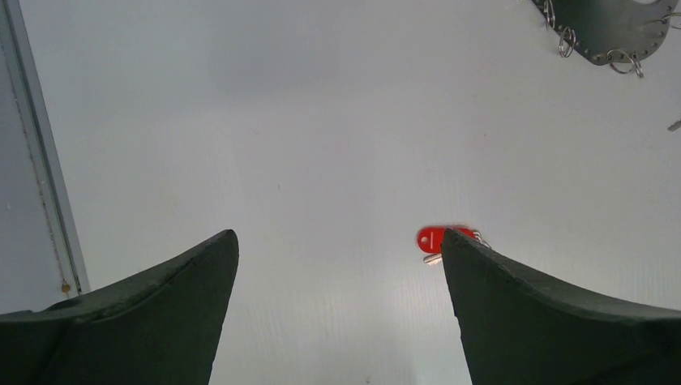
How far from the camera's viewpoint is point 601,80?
0.281 m

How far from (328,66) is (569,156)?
21.4 cm

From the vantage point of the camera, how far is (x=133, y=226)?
0.979ft

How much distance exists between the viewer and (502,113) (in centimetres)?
28.4

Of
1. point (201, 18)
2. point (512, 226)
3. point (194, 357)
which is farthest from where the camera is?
point (512, 226)

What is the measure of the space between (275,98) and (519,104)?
7.86 inches

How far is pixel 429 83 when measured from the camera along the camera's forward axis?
0.282 metres

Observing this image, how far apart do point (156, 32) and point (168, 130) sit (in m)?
0.077

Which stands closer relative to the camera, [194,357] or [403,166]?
[194,357]

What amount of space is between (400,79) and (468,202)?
0.117m

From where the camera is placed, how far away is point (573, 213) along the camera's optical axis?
0.296 meters

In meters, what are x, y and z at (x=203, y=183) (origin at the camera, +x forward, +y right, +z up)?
(0.293, -0.115, 0.007)

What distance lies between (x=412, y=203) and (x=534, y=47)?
0.523 feet

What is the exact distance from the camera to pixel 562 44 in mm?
277

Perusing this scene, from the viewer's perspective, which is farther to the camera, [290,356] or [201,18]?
[290,356]

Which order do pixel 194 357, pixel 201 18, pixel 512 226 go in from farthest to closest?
pixel 512 226
pixel 201 18
pixel 194 357

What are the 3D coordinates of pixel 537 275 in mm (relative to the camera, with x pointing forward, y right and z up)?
(94, 54, -23)

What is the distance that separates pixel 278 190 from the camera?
0.294 m

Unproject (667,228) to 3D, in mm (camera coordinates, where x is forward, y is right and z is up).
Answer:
(297, 284, -31)

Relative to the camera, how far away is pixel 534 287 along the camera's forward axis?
0.085m

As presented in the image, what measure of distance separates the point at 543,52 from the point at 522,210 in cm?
13.0

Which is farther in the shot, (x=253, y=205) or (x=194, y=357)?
(x=253, y=205)

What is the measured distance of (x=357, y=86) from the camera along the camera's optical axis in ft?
0.926
